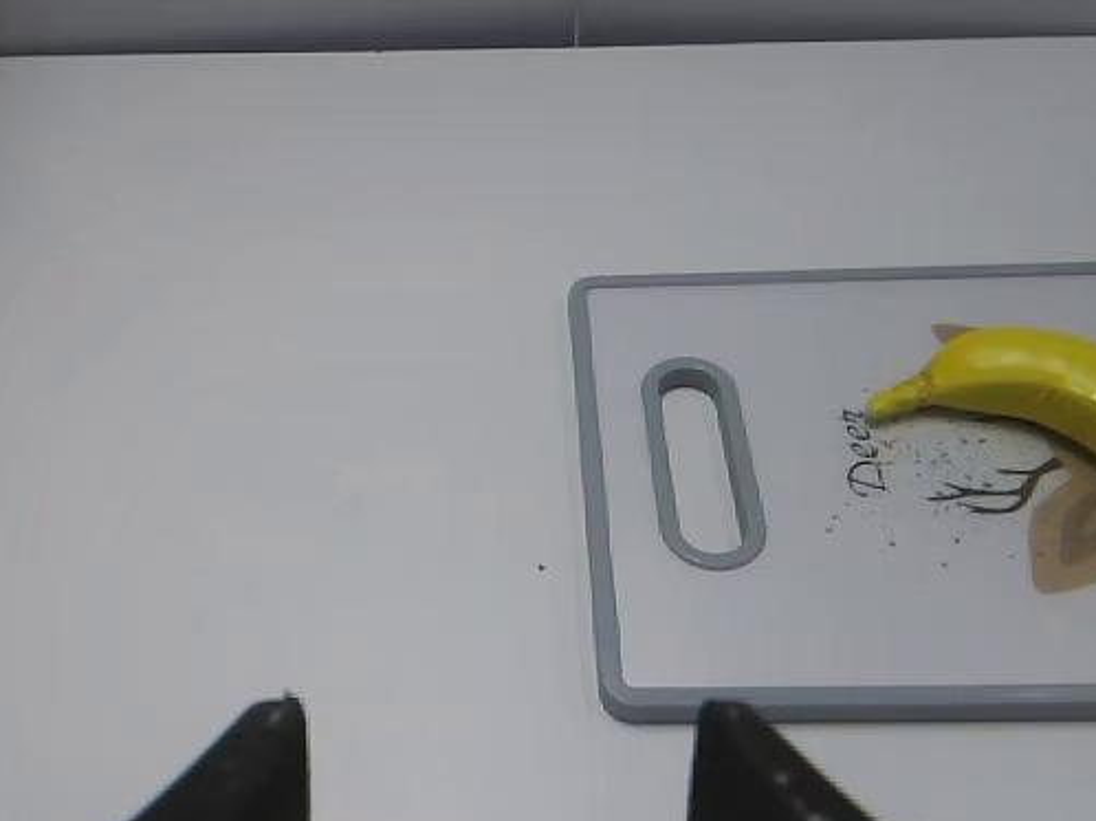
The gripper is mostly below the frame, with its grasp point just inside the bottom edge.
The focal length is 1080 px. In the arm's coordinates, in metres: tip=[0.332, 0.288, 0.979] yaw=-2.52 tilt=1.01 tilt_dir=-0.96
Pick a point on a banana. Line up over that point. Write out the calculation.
Banana: pixel (1077, 386)
Spot straight below the gripper: below the picture
Error right in the picture ≈ 0.227 m
Error up in the picture ≈ 0.242 m
Picture right, in the arm's axes = (cos(yaw), sin(yaw)) = (cos(-2.52), sin(-2.52)) = (-0.813, -0.582)
Picture up, in the arm's axes = (-sin(yaw), cos(yaw)) = (0.582, -0.813)
Move = error right * picture right + error up * picture up = 0.227 * (-0.813, -0.582) + 0.242 * (0.582, -0.813) = (-0.044, -0.329) m
Goal = tip + move = (0.332, 0.288) + (-0.044, -0.329) = (0.288, -0.041) m
Length of the move = sqrt((-0.044)^2 + (-0.329)^2) = 0.332 m
Lined up to begin with (within 0.02 m)? 0.332 >= 0.02, so no
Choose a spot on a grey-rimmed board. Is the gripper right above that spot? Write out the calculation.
Grey-rimmed board: pixel (866, 595)
Spot straight below the gripper: below the picture
Error right in the picture ≈ 0.140 m
Error up in the picture ≈ 0.165 m
Picture right, in the arm's axes = (cos(yaw), sin(yaw)) = (cos(-2.52), sin(-2.52)) = (-0.813, -0.582)
Picture up, in the arm's axes = (-sin(yaw), cos(yaw)) = (0.582, -0.813)
Move = error right * picture right + error up * picture up = 0.140 * (-0.813, -0.582) + 0.165 * (0.582, -0.813) = (-0.018, -0.216) m
Goal = tip + move = (0.332, 0.288) + (-0.018, -0.216) = (0.314, 0.072) m
Length of the move = sqrt((-0.018)^2 + (-0.216)^2) = 0.217 m
Lined up (within 0.02 m)? 0.217 >= 0.02, so no
